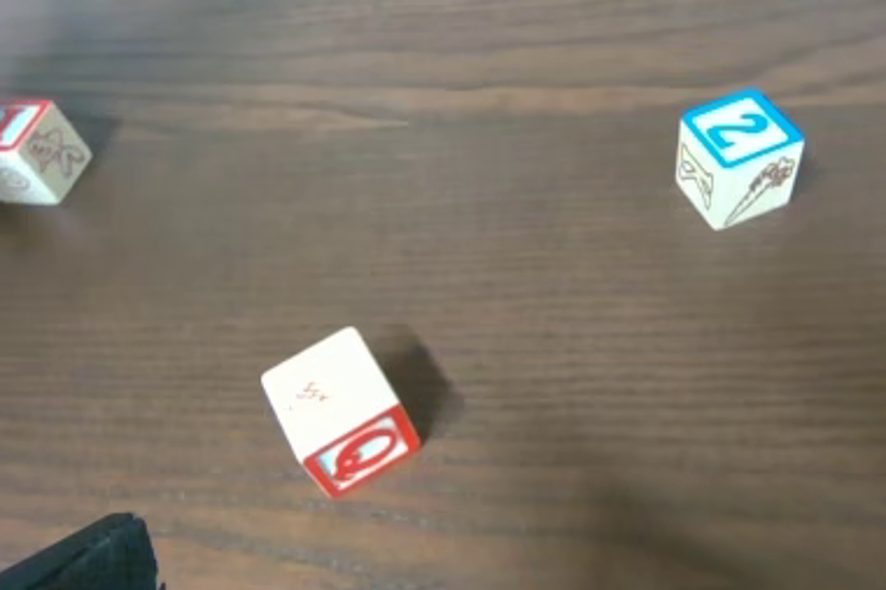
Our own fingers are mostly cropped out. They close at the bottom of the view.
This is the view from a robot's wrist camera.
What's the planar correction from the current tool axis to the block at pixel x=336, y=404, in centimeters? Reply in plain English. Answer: To center the block at pixel x=336, y=404 on the tool axis, the gripper moves 4.8cm to the left and 4.2cm down.
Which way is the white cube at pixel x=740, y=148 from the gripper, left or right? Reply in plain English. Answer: To reach the white cube at pixel x=740, y=148, the hand has to go right.
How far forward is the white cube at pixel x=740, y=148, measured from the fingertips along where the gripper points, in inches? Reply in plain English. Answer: Along where the gripper points, the separation between its tips and the white cube at pixel x=740, y=148 is 6.5in.
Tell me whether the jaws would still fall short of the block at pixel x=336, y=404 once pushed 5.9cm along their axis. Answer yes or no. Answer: yes
